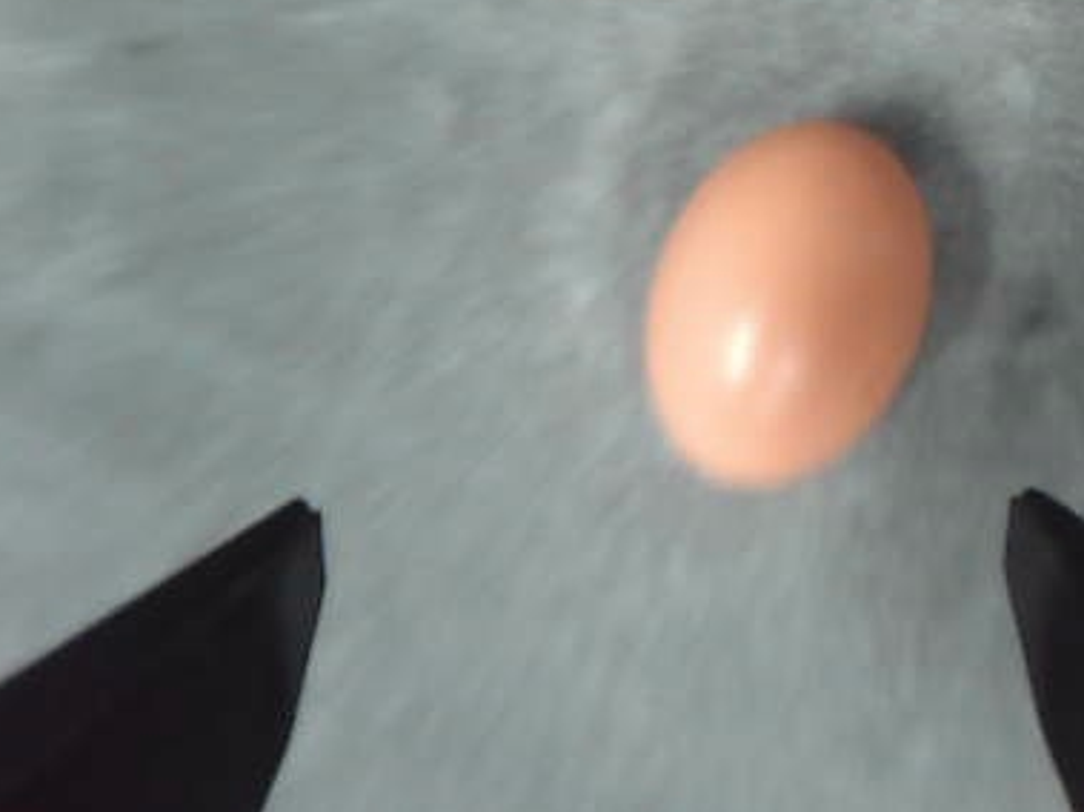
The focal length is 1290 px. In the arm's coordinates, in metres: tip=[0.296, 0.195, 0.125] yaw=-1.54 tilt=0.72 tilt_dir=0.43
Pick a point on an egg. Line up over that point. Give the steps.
Egg: pixel (790, 301)
Going straight down, the gripper lands at: (862, 568)
Gap right in the picture ≈ -0.003 m
Gap up in the picture ≈ 0.038 m
Picture right, in the arm's axes = (cos(yaw), sin(yaw)) = (cos(-1.54), sin(-1.54)) = (0.031, -1.000)
Picture up, in the arm's axes = (-sin(yaw), cos(yaw)) = (1.000, 0.031)
Move = gap right · picture right + gap up · picture up = -0.003 · (0.031, -1.000) + 0.038 · (1.000, 0.031) = (0.038, 0.004) m
New position = tip + move = (0.296, 0.195) + (0.038, 0.004) = (0.334, 0.199) m
Length of the move = √(0.038² + 0.004²) = 0.038 m
Lined up to begin with (within 0.02 m)? 0.038 ≥ 0.02, so no
